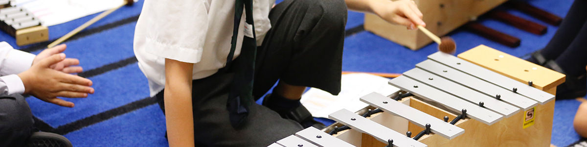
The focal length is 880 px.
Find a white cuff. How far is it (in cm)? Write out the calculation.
Position in the image: (173, 51)
Endpoints: (144, 45), (201, 58)
Apparent size = √((201 − 144)² + (58 − 45)²) = 58 px
Real size ≈ 12.1 cm
Depth = focal length × real size / apparent size = 880 × 12.1 / 58 = 183.6 cm
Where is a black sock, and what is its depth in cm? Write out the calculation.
Position in the image: (280, 103)
Endpoints: (263, 100), (301, 105)
Apparent size = √((301 − 263)² + (105 − 100)²) = 38 px
Real size ≈ 9.9 cm
Depth = focal length × real size / apparent size = 880 × 9.9 / 38 = 229.3 cm
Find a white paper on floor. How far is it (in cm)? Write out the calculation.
Position in the image: (346, 94)
Endpoints: (304, 106), (388, 80)
Apparent size = √((388 − 304)² + (106 − 80)²) = 88 px
Real size ≈ 24.6 cm
Depth = focal length × real size / apparent size = 880 × 24.6 / 88 = 246.0 cm
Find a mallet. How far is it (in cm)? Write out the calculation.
Position in the image: (441, 41)
Endpoints: (417, 26), (455, 50)
Apparent size = √((455 − 417)² + (50 − 26)²) = 45 px
Real size ≈ 10.4 cm
Depth = focal length × real size / apparent size = 880 × 10.4 / 45 = 203.4 cm
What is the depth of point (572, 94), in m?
2.492
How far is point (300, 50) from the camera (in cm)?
210.0
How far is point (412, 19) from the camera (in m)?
1.976
